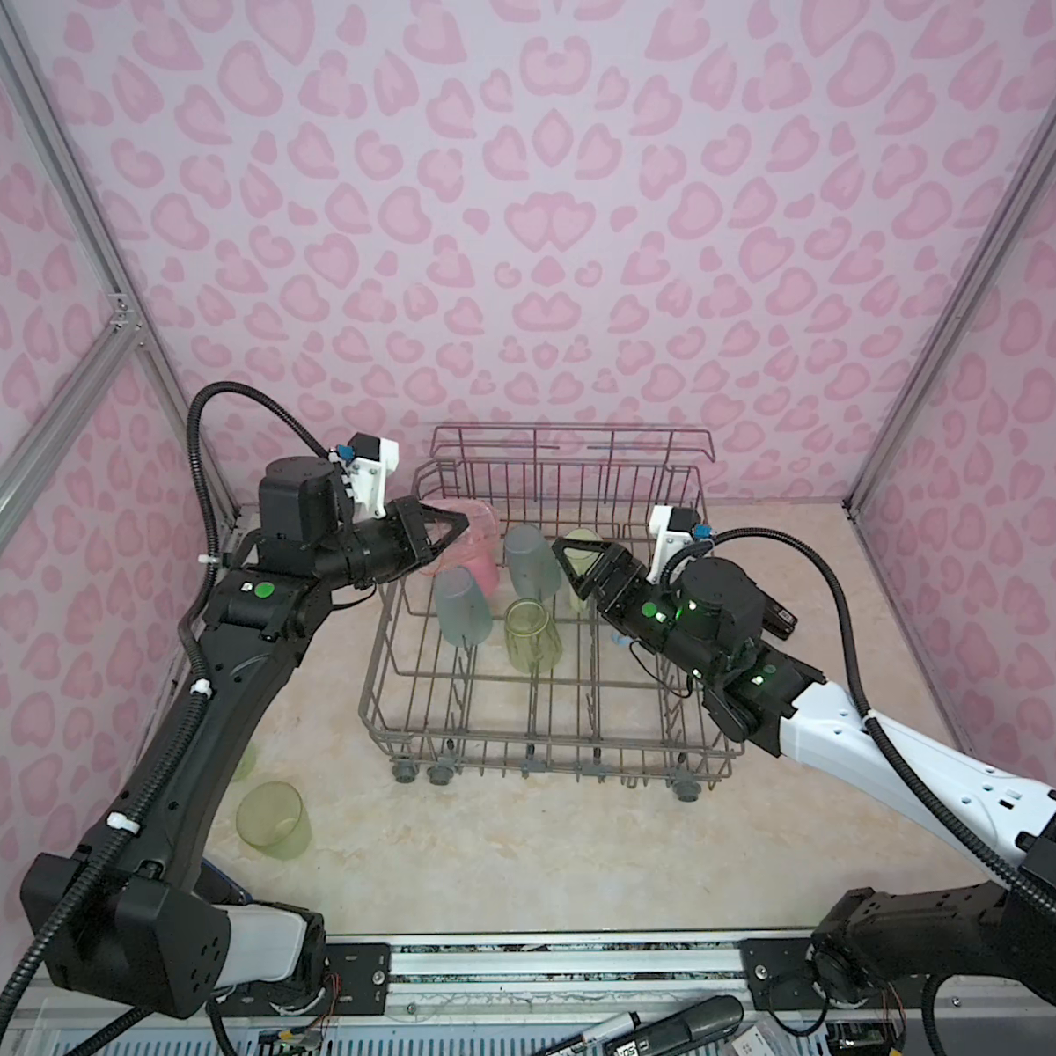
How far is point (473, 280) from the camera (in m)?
0.949
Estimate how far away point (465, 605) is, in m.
0.939
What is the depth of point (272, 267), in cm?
92.5
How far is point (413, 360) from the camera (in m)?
1.035
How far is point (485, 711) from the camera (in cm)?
96.8
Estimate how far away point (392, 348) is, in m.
1.025
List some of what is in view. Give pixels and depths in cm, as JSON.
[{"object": "teal textured plastic cup", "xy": [534, 570], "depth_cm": 101.1}, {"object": "green transparent glass cup", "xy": [534, 647], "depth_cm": 99.5}]
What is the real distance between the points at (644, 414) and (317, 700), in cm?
70.2
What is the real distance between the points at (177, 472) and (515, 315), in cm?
61.6
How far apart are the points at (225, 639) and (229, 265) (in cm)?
65.5
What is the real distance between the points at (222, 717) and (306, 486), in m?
0.193
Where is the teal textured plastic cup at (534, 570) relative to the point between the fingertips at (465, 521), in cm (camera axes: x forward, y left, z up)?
29.3, -8.7, -5.7
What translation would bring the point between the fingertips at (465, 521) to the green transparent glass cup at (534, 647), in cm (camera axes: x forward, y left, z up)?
27.6, -8.6, -17.3
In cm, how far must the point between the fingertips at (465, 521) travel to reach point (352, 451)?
14.0
